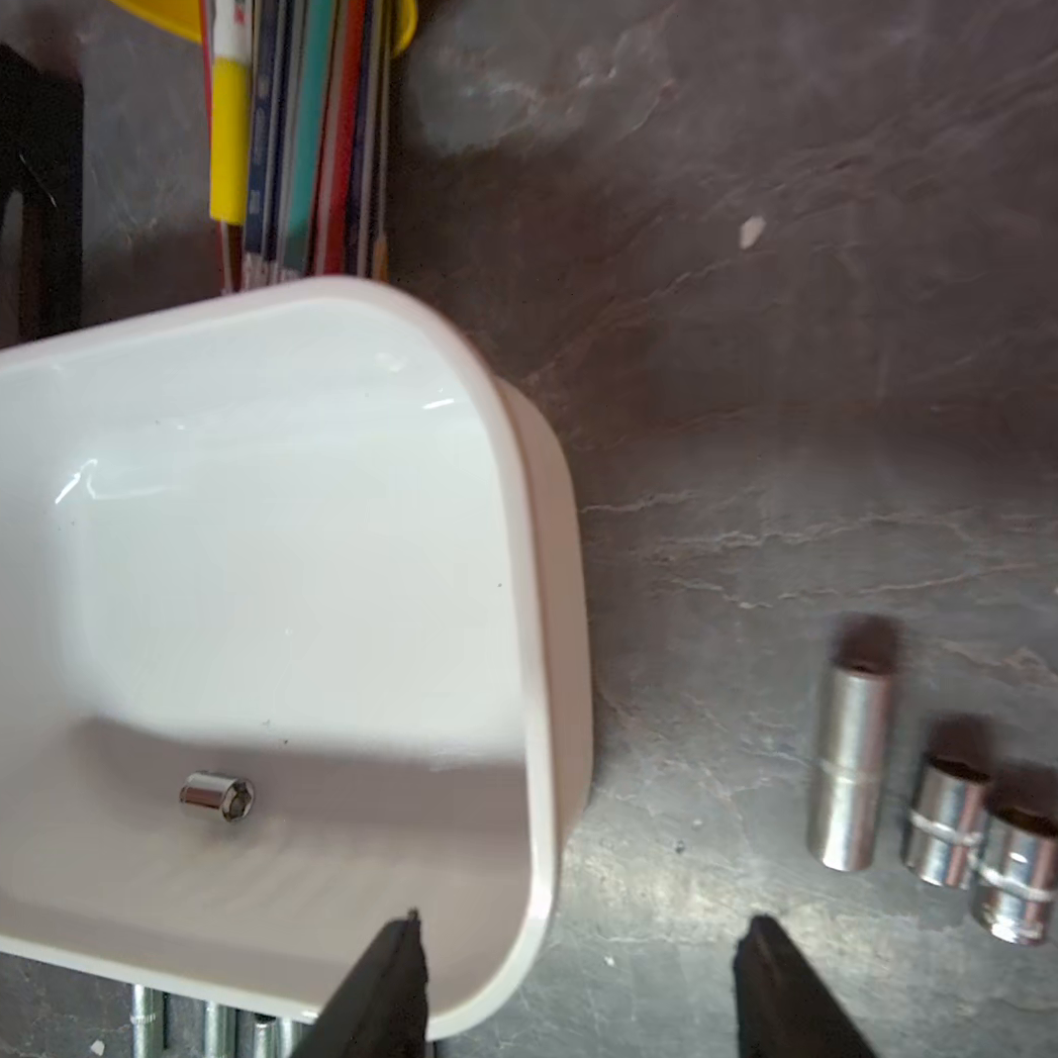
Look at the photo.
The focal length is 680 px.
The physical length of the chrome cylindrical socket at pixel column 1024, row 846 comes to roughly 2.9 centimeters.
